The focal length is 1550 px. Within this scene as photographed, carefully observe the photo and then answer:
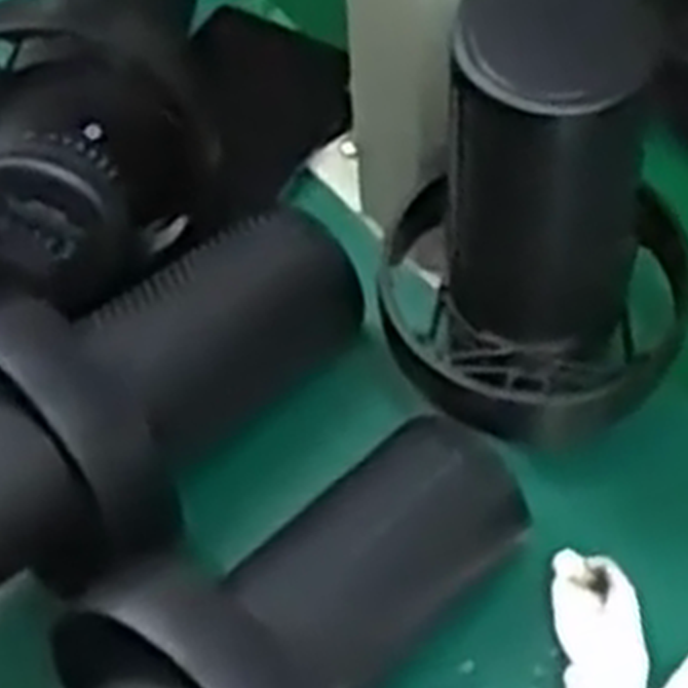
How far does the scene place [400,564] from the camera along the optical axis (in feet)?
1.50

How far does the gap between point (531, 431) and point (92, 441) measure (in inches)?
5.25

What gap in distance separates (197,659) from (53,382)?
98 millimetres

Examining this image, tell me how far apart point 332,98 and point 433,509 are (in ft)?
0.67

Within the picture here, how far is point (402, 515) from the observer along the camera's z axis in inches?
17.98

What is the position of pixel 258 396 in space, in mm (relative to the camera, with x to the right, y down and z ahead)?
(-29, 18, 527)

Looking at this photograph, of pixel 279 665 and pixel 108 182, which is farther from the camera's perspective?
pixel 108 182

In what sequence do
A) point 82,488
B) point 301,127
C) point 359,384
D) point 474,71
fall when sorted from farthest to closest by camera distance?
point 301,127
point 359,384
point 82,488
point 474,71

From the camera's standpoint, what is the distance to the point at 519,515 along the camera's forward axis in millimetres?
491

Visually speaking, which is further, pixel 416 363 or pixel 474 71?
pixel 416 363

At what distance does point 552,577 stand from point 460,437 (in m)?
0.06

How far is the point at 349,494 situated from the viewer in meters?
0.46

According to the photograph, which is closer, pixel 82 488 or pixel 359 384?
pixel 82 488

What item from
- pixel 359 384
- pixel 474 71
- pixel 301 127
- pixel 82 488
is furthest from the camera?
pixel 301 127

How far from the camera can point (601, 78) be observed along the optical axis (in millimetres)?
386

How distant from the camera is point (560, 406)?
0.47 metres

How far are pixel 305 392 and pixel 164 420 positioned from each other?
0.196 ft

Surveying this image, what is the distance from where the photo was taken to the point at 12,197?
0.48 metres

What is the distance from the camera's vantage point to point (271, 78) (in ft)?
2.04

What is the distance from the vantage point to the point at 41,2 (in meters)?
0.51

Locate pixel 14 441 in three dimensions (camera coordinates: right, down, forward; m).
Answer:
(-0.095, 0.028, 0.453)

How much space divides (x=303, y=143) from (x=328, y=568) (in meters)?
0.21

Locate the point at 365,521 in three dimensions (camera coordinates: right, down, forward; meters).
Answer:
(0.006, 0.052, 0.453)
